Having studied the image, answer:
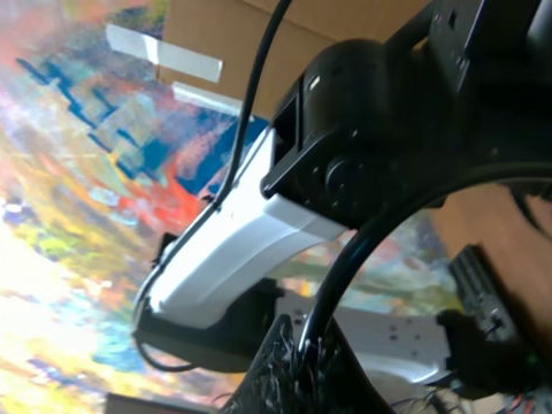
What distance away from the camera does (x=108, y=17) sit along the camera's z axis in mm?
727

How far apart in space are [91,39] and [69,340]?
1130 mm

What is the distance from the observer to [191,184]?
3.216ft

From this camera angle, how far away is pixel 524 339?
17.88 inches

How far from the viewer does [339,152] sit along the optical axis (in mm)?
148

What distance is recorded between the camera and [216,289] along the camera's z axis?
0.804 ft

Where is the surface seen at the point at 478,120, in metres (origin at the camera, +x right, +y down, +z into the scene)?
(0.083, -0.035, 0.146)

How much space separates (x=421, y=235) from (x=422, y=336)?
0.743 m

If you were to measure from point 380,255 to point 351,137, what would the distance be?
41.76 inches

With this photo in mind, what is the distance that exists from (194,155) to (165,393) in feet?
4.097

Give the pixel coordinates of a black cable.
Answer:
(359, 255)

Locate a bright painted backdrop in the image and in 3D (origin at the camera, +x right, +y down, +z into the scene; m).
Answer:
(35, 173), at (-0.600, -0.085, 0.957)

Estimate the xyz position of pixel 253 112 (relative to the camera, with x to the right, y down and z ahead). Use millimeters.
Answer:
(-48, -213, 839)

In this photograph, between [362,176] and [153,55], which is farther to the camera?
[153,55]

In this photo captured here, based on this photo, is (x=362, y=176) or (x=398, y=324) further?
(x=398, y=324)

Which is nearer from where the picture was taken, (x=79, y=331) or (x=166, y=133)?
(x=166, y=133)

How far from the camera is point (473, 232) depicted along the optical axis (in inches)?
24.32

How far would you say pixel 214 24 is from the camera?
726 mm

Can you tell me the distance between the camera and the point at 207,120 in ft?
2.826
